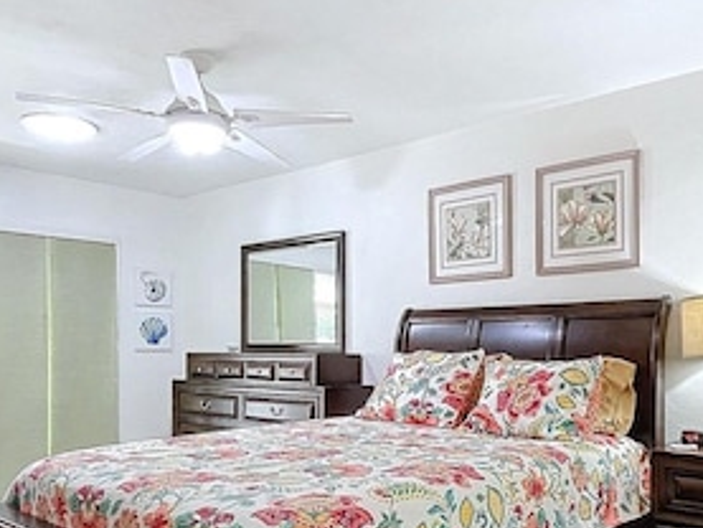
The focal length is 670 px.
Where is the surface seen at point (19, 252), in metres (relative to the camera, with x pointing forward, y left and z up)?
(5.75, 2.57, 0.03)

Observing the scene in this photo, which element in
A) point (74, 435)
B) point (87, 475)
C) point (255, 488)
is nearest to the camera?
point (255, 488)

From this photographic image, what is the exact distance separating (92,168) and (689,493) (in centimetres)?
491

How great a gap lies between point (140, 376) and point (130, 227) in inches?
52.6

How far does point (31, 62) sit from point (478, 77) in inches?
87.4

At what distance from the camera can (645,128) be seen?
354 centimetres

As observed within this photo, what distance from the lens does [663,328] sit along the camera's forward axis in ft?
10.7

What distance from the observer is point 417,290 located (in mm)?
4597

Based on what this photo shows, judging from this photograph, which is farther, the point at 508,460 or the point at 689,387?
the point at 689,387

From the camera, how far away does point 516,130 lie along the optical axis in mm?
4138

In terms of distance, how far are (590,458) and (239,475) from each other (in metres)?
1.42

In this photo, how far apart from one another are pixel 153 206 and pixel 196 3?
12.3 ft

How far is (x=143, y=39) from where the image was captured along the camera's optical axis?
3.31 m

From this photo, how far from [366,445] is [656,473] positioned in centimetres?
132

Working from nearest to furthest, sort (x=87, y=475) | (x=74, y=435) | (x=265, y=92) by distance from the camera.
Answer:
(x=87, y=475) < (x=265, y=92) < (x=74, y=435)

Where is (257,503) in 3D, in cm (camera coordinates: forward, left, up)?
(180, 24, -66)

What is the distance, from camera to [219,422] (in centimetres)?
528

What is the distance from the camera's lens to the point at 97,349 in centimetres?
606

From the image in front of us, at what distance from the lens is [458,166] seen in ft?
14.6

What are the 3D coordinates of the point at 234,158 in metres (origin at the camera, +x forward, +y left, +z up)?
(5.27, 0.82, 0.74)

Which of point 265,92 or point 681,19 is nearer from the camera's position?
point 681,19

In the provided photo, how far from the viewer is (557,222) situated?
3866 mm

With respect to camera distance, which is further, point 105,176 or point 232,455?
point 105,176
